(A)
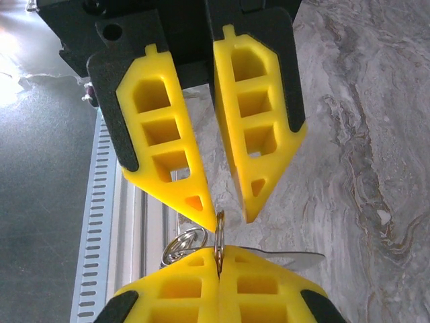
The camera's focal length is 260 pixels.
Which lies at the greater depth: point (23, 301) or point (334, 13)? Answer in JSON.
{"value": "point (334, 13)"}
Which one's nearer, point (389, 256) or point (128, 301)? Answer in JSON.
{"value": "point (128, 301)"}
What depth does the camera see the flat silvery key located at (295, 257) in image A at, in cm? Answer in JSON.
{"value_cm": 34.3}
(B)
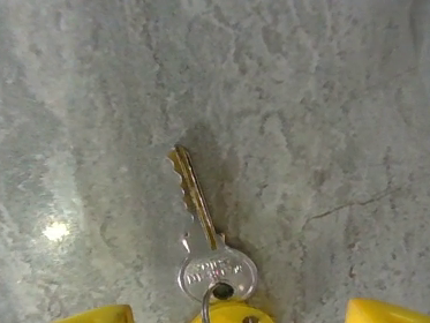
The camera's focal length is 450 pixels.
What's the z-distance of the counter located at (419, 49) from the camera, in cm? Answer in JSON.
{"value_cm": 8.5}
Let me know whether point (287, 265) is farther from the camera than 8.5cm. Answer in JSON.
{"value": true}
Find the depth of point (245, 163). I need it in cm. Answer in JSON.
{"value_cm": 9.5}
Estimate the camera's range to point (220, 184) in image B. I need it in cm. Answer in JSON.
{"value_cm": 9.7}
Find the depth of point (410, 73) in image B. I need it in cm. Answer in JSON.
{"value_cm": 8.7}
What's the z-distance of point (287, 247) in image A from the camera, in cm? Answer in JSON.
{"value_cm": 34.9}
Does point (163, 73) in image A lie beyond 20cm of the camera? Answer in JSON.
{"value": false}
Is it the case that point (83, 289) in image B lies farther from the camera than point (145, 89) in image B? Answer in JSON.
{"value": true}
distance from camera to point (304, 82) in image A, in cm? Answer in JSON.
{"value_cm": 48.4}
